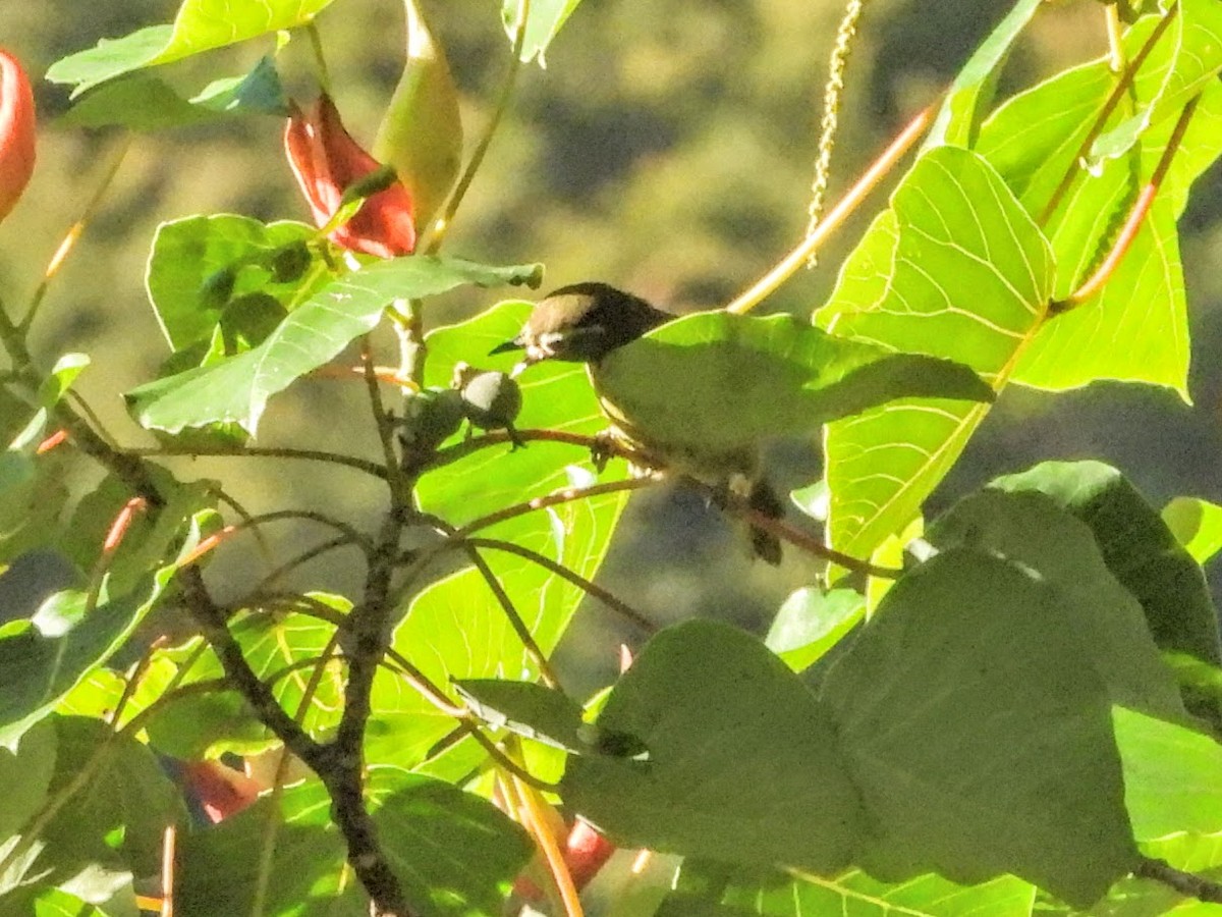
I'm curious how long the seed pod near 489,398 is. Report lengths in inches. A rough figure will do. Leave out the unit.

1

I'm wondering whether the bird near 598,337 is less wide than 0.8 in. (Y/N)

N.

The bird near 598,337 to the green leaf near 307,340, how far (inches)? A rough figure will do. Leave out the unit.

7

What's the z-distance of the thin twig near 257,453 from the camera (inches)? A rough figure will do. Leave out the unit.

20

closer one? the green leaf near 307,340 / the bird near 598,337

green leaf

